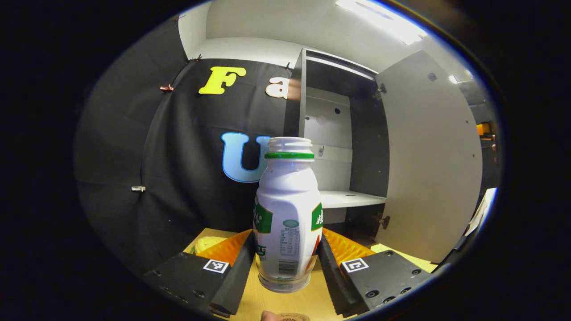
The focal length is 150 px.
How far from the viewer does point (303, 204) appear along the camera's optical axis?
0.286 ft

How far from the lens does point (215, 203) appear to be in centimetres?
69.4

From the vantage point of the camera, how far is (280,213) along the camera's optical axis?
0.087m

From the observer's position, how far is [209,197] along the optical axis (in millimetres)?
686

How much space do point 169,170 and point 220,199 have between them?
14.10 inches

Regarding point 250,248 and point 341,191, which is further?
point 341,191

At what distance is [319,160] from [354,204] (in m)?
0.326

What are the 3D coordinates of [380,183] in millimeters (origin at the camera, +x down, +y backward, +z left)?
(94, -453, -365)

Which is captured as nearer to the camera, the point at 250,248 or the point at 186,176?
the point at 250,248

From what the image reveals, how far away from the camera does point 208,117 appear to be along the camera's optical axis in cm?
68.9

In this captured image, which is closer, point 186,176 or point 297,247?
point 297,247

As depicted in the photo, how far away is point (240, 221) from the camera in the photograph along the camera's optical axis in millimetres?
730

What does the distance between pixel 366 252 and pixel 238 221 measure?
2.612 ft

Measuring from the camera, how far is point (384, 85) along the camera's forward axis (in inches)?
15.27

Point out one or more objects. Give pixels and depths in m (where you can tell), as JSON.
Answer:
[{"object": "round brown disc", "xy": [292, 317]}, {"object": "bottle", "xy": [287, 214], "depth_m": 0.086}, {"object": "wooden table", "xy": [267, 303]}, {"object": "cabinet door", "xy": [428, 169]}]

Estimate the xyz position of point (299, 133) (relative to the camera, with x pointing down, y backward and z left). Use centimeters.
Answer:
(-8.2, -34.2, -3.6)

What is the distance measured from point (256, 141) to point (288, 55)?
933 mm

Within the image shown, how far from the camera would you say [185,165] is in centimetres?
64.6
